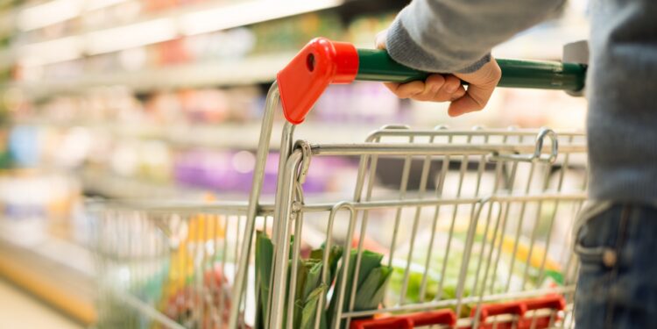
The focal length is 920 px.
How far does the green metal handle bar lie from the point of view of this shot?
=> 88.3 cm from the camera.
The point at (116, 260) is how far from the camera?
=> The depth is 131.6 cm.
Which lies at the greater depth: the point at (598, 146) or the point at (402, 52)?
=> The point at (402, 52) is farther.
